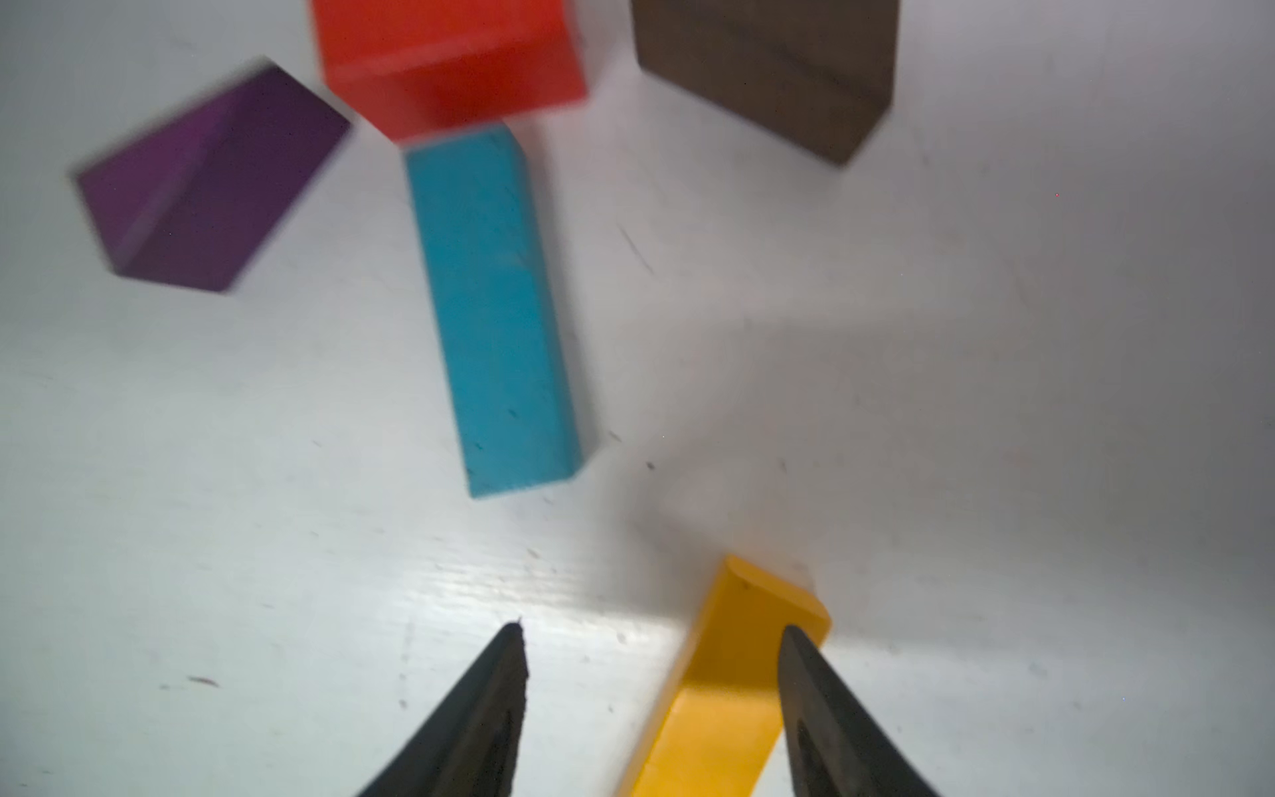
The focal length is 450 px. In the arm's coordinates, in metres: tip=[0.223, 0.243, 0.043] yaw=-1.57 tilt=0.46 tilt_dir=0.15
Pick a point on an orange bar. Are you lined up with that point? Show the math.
Orange bar: at (724, 690)
Going straight down, the gripper lands at: (651, 576)
Offset right in the picture ≈ 0.020 m
Offset up in the picture ≈ -0.022 m
Picture right, in the arm's axes = (cos(yaw), sin(yaw)) = (cos(-1.57), sin(-1.57)) = (0.001, -1.000)
Picture up, in the arm's axes = (-sin(yaw), cos(yaw)) = (1.000, 0.001)
Move = offset right × picture right + offset up × picture up = 0.020 × (0.001, -1.000) + (-0.022) × (1.000, 0.001) = (-0.022, -0.020) m
Goal = tip + move = (0.223, 0.243) + (-0.022, -0.020) = (0.201, 0.223) m
Length of the move = √((-0.022)² + (-0.020)²) = 0.030 m
Lined up (within 0.02 m)? 0.030 ≥ 0.02, so no
